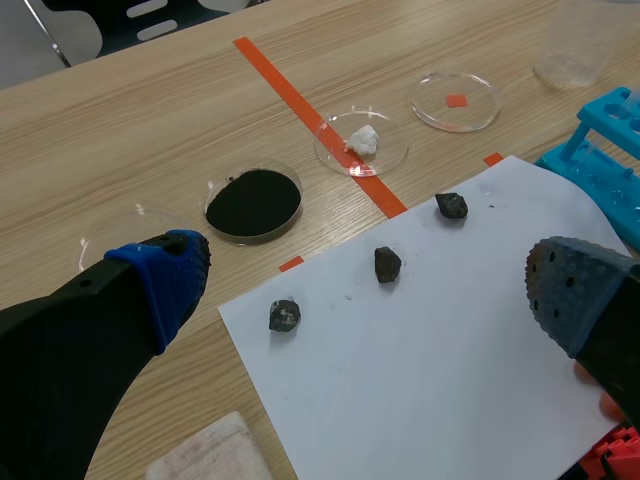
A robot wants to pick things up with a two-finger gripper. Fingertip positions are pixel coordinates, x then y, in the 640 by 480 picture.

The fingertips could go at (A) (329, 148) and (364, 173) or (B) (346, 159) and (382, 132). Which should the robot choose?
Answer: B

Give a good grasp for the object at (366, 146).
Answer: [[336, 143], [387, 146]]

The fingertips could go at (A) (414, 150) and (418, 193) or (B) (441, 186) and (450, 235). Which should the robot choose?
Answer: B

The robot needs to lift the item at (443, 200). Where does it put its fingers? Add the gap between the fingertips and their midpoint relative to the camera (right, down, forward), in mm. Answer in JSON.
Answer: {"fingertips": [[411, 206], [488, 215]], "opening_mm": 64, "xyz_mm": [106, -31, 332]}

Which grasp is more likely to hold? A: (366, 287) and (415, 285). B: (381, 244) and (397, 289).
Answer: B

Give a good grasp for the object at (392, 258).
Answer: [[359, 260], [413, 273]]

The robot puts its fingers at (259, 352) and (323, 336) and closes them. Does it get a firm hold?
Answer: No

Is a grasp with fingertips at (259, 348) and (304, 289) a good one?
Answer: Yes

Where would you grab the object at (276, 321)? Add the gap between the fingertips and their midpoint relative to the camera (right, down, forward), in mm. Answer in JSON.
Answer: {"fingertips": [[253, 328], [314, 309]], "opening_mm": 45, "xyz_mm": [-28, 51, 283]}

